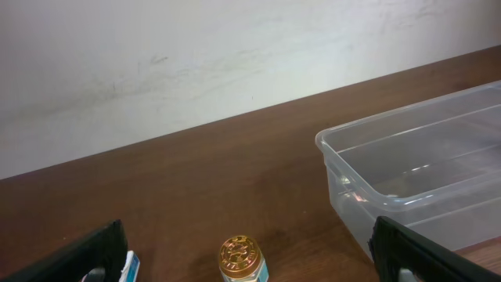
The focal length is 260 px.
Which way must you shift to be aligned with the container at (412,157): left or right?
right

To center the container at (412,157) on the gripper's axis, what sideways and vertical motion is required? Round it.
right 22 cm, down 10 cm

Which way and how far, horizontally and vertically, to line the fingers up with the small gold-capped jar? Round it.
left 1 cm, down 12 cm

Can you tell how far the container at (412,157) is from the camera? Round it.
roughly 34 cm

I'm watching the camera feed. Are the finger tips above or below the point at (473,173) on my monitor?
below

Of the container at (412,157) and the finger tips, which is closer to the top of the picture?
the container at (412,157)

